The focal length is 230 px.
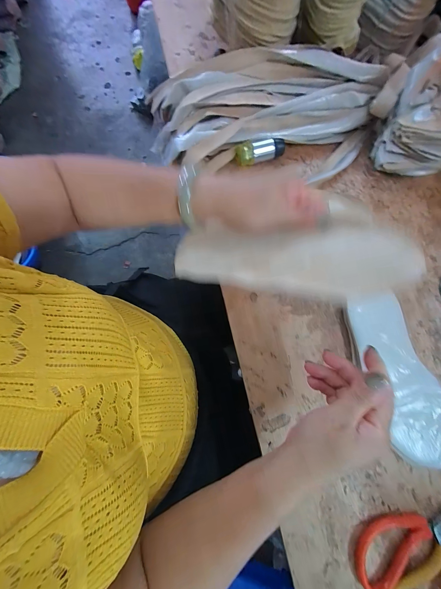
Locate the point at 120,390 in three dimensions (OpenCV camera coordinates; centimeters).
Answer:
(-9.7, 9.3, 22.1)

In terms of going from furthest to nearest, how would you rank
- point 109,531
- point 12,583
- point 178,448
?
point 178,448 > point 109,531 > point 12,583

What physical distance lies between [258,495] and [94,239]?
47.21 inches

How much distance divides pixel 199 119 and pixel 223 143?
0.058 m

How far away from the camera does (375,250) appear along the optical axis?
20.8 cm

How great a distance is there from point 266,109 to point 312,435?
46.9 centimetres

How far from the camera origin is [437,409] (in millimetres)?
298

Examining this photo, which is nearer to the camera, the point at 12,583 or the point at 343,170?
the point at 12,583

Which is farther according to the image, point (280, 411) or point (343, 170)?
point (343, 170)

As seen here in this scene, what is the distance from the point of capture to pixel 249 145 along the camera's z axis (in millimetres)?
388

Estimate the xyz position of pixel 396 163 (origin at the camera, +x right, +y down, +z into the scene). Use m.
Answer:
(0.290, -0.215, 0.376)

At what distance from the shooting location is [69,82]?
4.888 feet

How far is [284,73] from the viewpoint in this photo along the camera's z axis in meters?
0.390

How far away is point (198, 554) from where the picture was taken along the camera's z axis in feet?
0.729

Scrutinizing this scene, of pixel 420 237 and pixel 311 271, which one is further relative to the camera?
pixel 420 237

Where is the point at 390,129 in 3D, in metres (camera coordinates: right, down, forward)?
(0.271, -0.264, 0.365)

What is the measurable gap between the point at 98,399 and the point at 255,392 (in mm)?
199

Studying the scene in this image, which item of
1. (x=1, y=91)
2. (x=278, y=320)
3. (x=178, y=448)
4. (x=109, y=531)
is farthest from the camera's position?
(x=1, y=91)

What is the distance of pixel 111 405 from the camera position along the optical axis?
0.207m

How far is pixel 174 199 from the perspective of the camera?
26.6 cm

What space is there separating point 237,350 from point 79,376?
0.664ft

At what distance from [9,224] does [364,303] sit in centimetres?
42.2

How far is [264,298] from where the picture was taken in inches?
13.81
